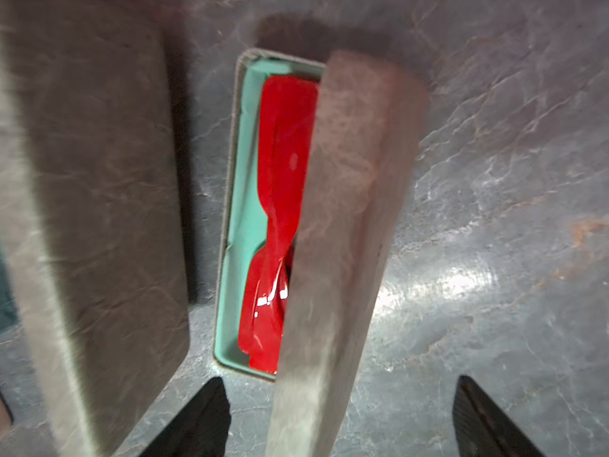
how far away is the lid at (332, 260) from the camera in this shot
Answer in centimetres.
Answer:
8.3 cm
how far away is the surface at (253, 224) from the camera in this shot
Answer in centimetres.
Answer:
17.5 cm
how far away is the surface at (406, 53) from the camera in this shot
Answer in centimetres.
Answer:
13.4 cm
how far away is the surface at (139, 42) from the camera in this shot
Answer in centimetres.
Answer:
12.7 cm
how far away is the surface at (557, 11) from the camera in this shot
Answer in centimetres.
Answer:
11.5 cm
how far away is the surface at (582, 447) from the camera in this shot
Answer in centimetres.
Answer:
17.3 cm
